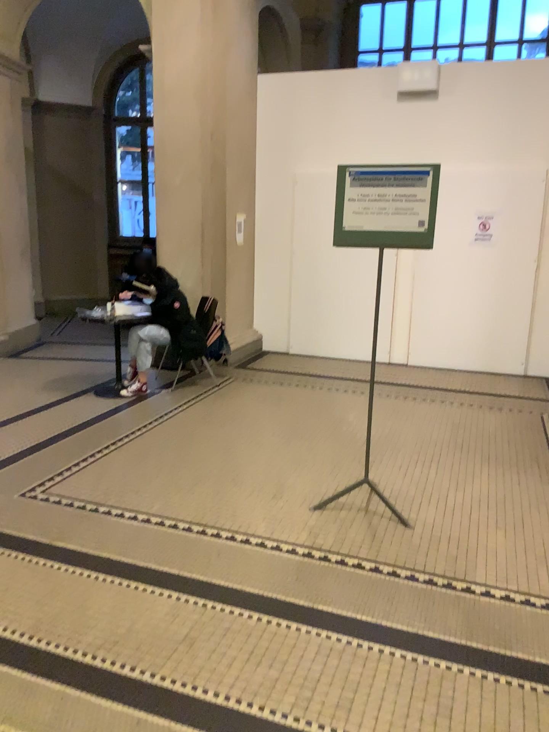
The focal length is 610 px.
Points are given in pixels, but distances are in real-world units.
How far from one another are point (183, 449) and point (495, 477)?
204cm

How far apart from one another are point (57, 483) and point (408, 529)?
201 centimetres

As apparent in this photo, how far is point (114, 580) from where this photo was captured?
260 cm

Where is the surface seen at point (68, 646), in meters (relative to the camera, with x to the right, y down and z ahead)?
(-0.74, 1.04, 2.20)

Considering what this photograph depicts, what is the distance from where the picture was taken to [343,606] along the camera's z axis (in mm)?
2488

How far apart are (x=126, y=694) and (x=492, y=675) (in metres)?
1.25

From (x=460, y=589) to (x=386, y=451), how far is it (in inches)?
63.8

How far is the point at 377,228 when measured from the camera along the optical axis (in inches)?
120

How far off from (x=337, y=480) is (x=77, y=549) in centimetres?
159

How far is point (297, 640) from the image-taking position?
226cm

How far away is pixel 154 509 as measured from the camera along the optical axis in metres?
3.27

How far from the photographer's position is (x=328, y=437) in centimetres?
448

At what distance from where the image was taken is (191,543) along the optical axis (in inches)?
115

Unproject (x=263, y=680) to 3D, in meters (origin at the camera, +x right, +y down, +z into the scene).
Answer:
(-0.04, 1.10, 2.07)

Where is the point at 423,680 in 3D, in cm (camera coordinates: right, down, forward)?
(51, 110, 207)

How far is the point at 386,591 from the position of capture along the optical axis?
2588mm

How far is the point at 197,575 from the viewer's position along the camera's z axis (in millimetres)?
2662

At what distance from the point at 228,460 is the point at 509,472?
5.92ft
